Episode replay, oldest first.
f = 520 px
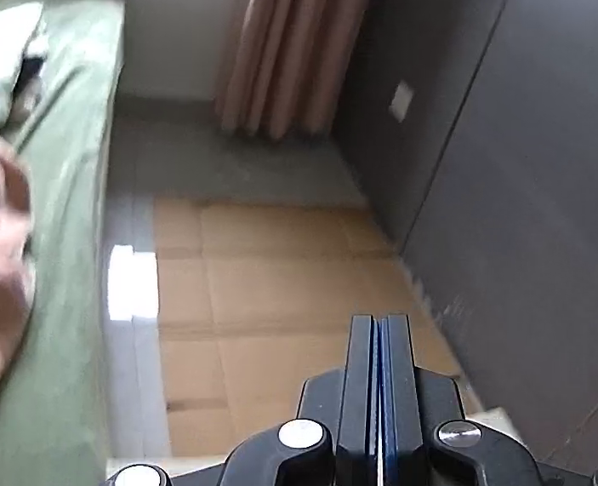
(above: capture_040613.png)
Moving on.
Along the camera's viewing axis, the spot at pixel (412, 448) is 77 millimeters out.
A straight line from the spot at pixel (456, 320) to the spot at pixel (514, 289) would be 229 millimeters long.
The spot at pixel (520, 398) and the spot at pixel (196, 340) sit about 703 millimeters from each other.
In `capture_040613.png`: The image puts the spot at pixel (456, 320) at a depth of 1231 millimeters.
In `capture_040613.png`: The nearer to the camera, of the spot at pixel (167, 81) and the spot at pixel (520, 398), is the spot at pixel (520, 398).
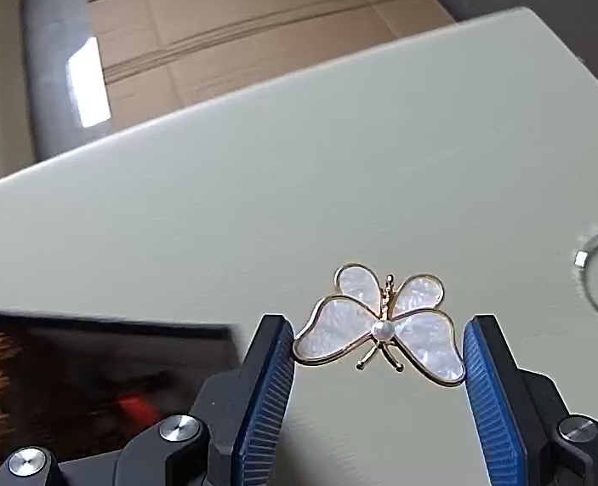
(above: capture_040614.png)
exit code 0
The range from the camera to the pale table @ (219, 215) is 256 millimeters.
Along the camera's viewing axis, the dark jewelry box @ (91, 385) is 205 millimeters out.
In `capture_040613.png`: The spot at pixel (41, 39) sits 921 millimeters from the camera.
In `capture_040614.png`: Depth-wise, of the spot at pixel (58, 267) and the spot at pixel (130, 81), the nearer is the spot at pixel (58, 267).
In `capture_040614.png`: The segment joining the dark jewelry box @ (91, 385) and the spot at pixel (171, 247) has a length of 78 millimeters.
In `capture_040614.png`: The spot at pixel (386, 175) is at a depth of 266 millimeters.
